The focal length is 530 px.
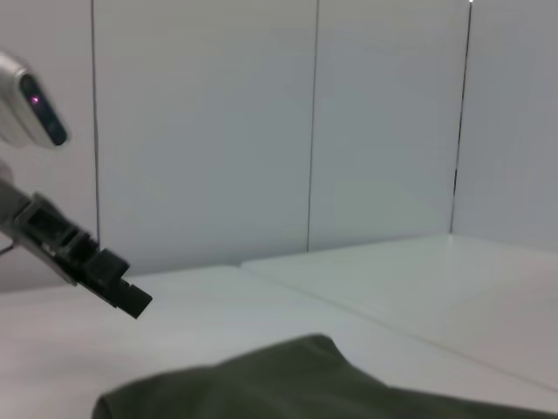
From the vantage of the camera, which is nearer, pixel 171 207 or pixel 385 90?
pixel 171 207

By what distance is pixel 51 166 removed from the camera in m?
0.738

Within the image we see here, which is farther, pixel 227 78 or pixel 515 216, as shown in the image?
pixel 515 216

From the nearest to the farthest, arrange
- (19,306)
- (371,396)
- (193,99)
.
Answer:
(371,396) < (19,306) < (193,99)

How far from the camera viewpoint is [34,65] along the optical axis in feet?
2.331

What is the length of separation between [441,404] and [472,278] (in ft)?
1.518

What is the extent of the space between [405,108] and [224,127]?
41.1 centimetres

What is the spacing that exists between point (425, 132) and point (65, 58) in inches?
28.15

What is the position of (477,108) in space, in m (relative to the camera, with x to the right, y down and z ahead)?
(0.411, -0.217, 1.133)

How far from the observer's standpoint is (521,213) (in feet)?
3.521

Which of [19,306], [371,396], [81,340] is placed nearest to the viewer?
[371,396]

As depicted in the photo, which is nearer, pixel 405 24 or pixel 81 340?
pixel 81 340

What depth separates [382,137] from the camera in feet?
3.480

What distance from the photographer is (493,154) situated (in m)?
1.111

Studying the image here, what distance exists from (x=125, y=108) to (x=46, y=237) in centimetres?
39.9

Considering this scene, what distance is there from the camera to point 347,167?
3.363 feet

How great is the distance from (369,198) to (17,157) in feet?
2.097

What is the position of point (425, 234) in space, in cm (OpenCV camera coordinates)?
(31.4, 5.3, 117.6)

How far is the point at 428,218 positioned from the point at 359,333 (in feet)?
2.129

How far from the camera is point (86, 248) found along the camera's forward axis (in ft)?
1.429

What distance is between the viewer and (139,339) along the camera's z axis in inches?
21.38

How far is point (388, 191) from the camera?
1.094 metres

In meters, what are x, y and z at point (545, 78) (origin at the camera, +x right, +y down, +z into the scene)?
(0.498, -0.252, 1.017)
